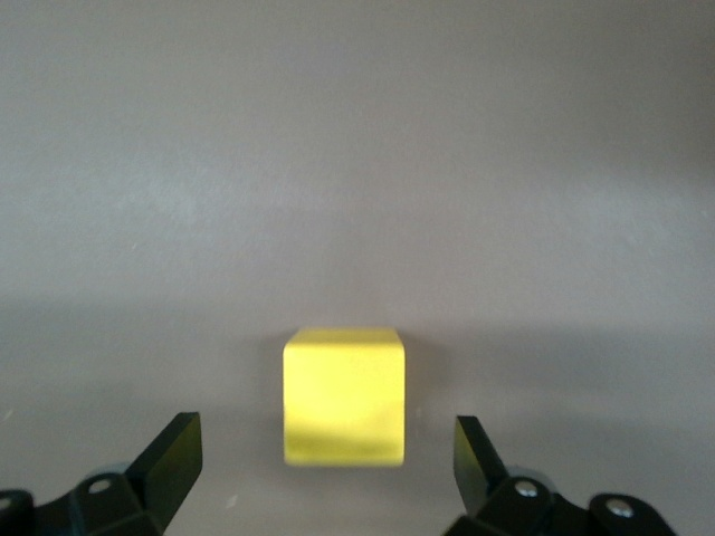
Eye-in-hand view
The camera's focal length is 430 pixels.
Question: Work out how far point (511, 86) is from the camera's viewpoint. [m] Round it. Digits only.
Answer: 0.22

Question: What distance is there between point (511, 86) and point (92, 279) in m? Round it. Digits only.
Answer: 0.24

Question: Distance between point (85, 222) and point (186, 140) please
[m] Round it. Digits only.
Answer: 0.07

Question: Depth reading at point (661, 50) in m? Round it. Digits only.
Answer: 0.22

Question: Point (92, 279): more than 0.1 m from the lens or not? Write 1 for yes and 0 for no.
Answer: 1

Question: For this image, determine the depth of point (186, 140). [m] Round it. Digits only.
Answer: 0.23

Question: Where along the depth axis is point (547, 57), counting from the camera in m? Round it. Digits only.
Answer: 0.22

